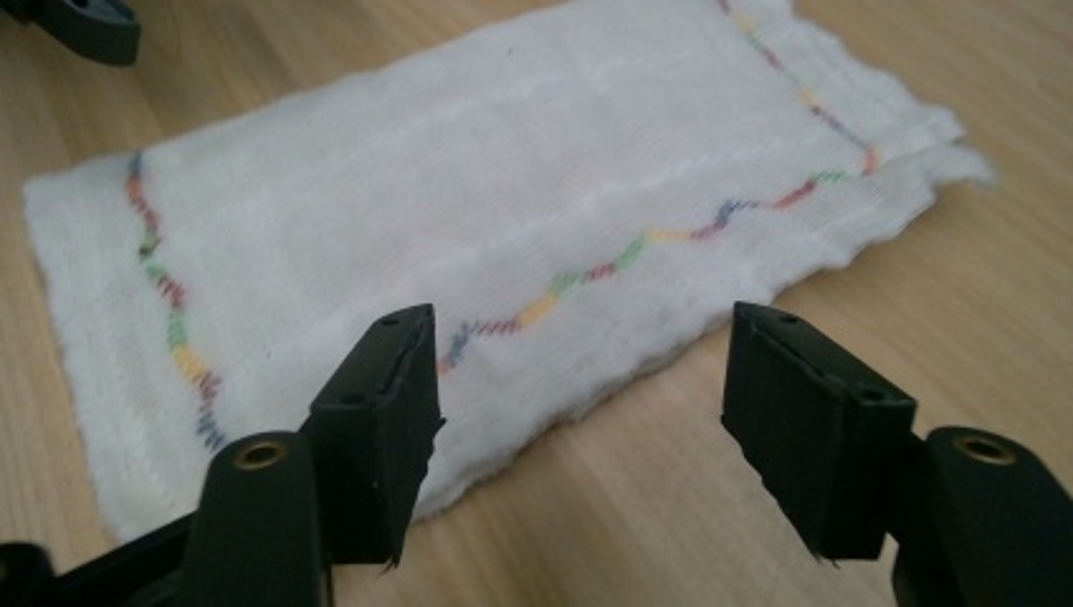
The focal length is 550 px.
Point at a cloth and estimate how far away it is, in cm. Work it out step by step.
Position in the image: (608, 168)
Edge pixels: (74, 399), (940, 108)
Apparent span = √((940 - 74)² + (399 - 108)²) = 914 px
Real span ≈ 30.4 cm
Depth = focal length × real span / apparent span = 550 × 30.4 / 914 = 18.3 cm
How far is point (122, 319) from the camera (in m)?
0.150
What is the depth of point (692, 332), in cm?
15.9
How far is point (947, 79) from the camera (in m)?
0.226
